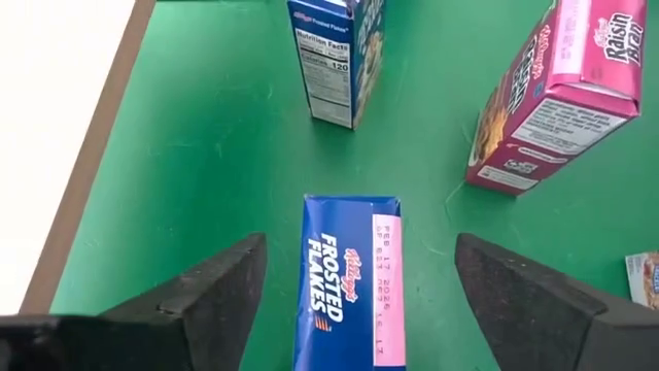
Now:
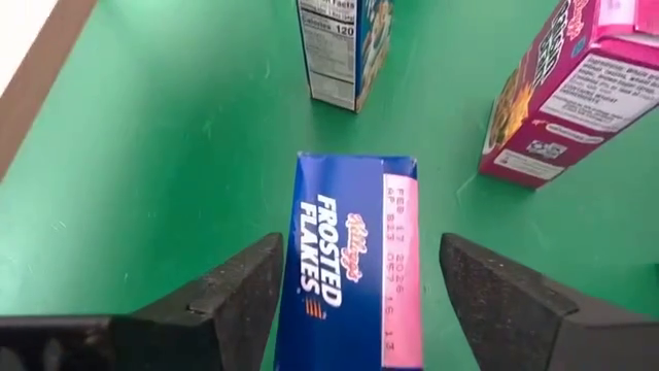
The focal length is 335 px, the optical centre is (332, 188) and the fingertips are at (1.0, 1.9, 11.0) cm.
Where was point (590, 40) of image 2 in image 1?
[546, 86]
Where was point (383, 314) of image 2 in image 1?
[374, 327]
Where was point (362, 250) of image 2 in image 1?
[357, 277]
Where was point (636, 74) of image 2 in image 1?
[585, 114]
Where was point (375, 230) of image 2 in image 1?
[367, 261]
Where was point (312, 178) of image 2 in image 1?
[316, 219]
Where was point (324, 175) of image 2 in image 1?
[326, 217]
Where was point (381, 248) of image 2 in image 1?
[372, 276]
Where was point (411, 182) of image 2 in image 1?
[395, 220]
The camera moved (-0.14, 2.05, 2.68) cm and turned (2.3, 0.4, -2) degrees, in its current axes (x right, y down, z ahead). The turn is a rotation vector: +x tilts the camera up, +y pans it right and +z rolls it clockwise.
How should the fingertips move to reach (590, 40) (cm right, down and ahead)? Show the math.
In image 1: (546, 86)
Lens distortion: small
With the camera's turn undone = (546, 86) rotated by (-2.3, -0.4, 2) degrees = (544, 108)
Shift in y = 108 - 40 = 68 px
Pixels from centre = 108 - 188 = -80 px
Depth = (focal length × move down - pixels from centre × move ahead) / shift = (335 × 2.05 - (-80) × 2.68) / 68 = (686.75 - (-214.4)) / 68 = 901.15 / 68 = 13.3 cm
Right of the camera ≈ 10.4 cm
Down from the camera ≈ -5.9 cm
Offset = (right, down, depth) - fingertips = (10.4, -5.9, 13.3) - (1.0, 1.9, 11.0) = (9.4, -7.8, 2.3) cm
Between the fingers? no
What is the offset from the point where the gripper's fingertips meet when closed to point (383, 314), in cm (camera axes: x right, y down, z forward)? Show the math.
In image 1: (374, 327)
Lens distortion: small
With the camera's turn undone = (374, 327) rotated by (-2.3, -0.4, 2) degrees = (367, 344)
Shift in y = 344 - 314 = 30 px
Pixels from centre = 344 - 188 = 156 px
Depth = (focal length × move down - pixels from centre × move ahead) / shift = (335 × 2.05 - 156 × 2.68) / 30 = (686.75 - 418.08) / 30 = 268.67 / 30 = 9.0 cm
Right of the camera = (x - centre x) × depth / focal length = (383 - 332) × 9.0 / 335 = 1.4 cm
Down from the camera = (y - centre y) × depth / focal length = (314 - 188) × 9.0 / 335 = 3.4 cm
Offset = (right, down, depth) - fingertips = (1.4, 3.4, 9.0) - (1.0, 1.9, 11.0) = (0.4, 1.5, -2.0) cm
Between the fingers? yes
